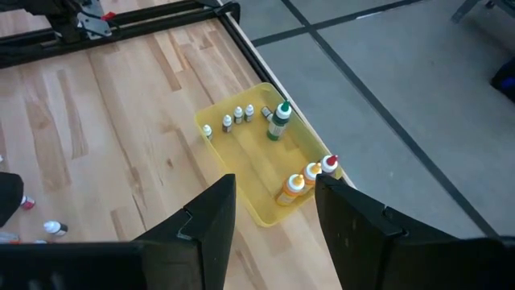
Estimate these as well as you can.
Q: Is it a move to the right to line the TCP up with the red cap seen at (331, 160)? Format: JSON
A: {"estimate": true}
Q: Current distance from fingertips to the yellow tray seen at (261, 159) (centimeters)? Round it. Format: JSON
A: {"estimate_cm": 44}
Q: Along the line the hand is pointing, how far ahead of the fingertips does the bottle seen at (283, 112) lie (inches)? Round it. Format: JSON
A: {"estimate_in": 15}
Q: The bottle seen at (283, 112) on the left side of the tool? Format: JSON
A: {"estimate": false}
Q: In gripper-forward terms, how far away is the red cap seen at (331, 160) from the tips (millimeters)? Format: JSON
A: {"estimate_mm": 317}
